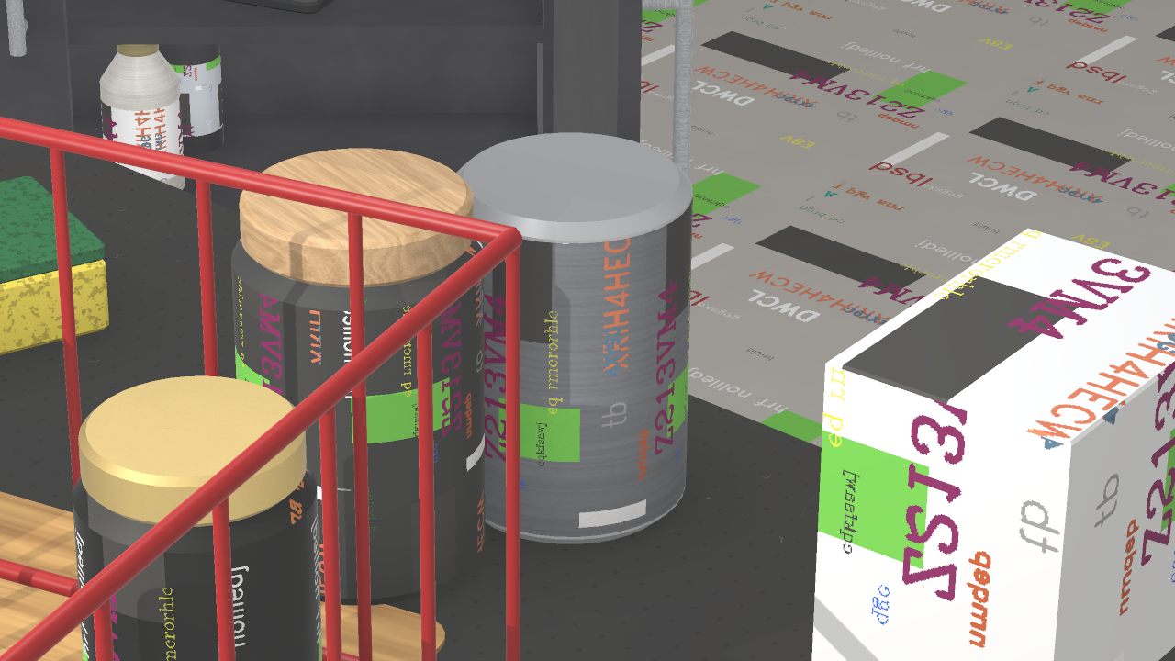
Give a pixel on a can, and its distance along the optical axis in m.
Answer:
[588, 332], 1.021 m

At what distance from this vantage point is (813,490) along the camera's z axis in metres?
1.09

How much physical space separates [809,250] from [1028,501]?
2.03 m

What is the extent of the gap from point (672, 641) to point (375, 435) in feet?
0.35

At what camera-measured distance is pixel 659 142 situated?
3020 millimetres

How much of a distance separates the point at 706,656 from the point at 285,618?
0.15 meters

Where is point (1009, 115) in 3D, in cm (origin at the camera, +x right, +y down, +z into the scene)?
(38.0, -19.4, 308.2)

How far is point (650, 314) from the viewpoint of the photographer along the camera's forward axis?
40.46 inches

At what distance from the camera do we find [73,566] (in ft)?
3.41

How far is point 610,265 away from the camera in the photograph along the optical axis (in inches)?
39.86

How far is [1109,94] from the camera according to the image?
3.13 metres

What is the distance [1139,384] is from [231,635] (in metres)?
0.22

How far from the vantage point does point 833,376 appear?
82.3 centimetres

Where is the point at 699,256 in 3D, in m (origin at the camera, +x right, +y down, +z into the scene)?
(0.093, -0.061, 2.814)

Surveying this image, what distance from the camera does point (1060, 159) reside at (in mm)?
2996

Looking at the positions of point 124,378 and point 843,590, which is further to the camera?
point 124,378

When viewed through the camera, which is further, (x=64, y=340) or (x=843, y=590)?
(x=64, y=340)

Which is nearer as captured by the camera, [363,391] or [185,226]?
[363,391]
